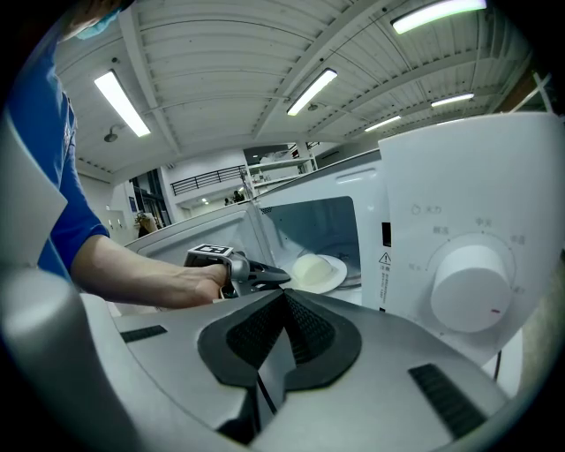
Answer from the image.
Question: Quick one: the spot at pixel (405, 216) nearer the lens than the spot at pixel (252, 221)?
Answer: Yes.

Question: How much more remote from the camera is the spot at pixel (358, 114) than the spot at pixel (202, 130)? (in m)
Answer: 0.57 m.

Question: how far away is the spot at pixel (295, 154) from the camera in this shot
(in m)
Answer: 4.22 m.

Question: Along the viewing direction, how far away is the spot at pixel (235, 261)? (in m)
Answer: 0.19 m.

Question: Please report the distance between the lens and the spot at pixel (269, 129). (in m)
Answer: 3.27 m.

